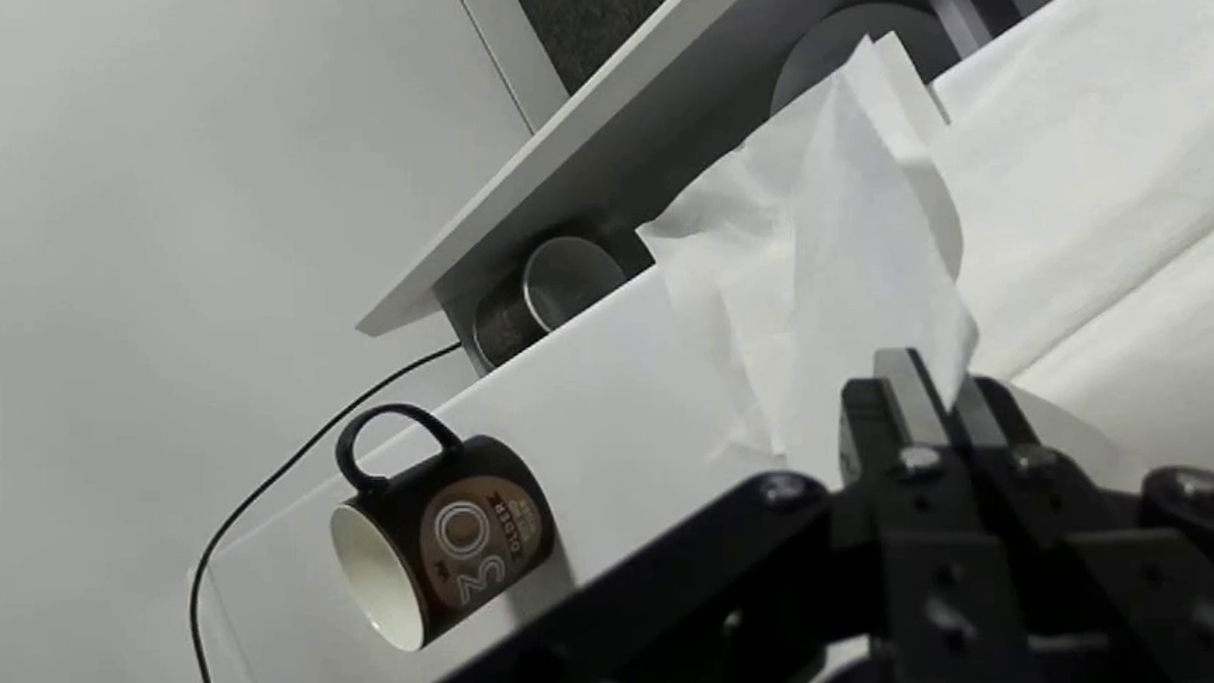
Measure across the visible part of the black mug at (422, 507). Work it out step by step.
Physical size ≈ 11.1 cm
Edges: (341, 565), (508, 448)
Apparent size = sqrt((508 - 341)^2 + (565 - 448)^2) = 204 px
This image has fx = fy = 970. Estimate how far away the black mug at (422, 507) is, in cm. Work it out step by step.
Distance from the camera = focal length * physical size / apparent size = 970 * 11.1 / 204 = 52.8 cm
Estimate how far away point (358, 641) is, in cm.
85.2
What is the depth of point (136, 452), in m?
1.164
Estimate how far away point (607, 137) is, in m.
0.549
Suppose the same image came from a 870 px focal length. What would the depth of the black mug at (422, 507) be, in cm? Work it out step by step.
Distance from the camera = focal length * physical size / apparent size = 870 * 11.1 / 204 = 47.3 cm
